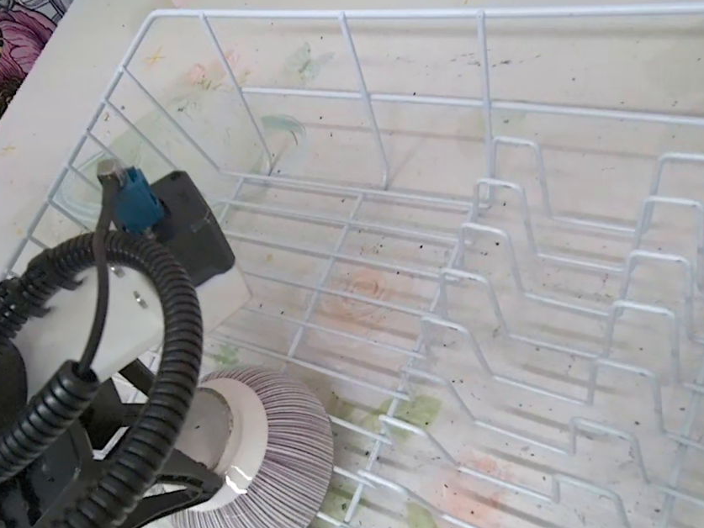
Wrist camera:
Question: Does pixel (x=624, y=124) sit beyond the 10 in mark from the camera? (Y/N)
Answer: Y

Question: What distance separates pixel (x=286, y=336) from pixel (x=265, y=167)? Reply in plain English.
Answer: A straight line from pixel (x=286, y=336) to pixel (x=265, y=167) would be 6.2 in long.

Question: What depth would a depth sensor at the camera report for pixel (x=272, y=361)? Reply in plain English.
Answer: The camera is separated from pixel (x=272, y=361) by 15.6 in.

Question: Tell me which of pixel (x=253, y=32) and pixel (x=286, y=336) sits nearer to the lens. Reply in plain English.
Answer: Of pixel (x=253, y=32) and pixel (x=286, y=336), the camera is closer to pixel (x=286, y=336).

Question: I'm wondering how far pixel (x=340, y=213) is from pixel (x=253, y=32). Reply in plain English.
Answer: A straight line from pixel (x=253, y=32) to pixel (x=340, y=213) would be 9.7 in long.

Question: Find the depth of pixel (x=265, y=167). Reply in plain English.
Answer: The depth of pixel (x=265, y=167) is 19.6 in.

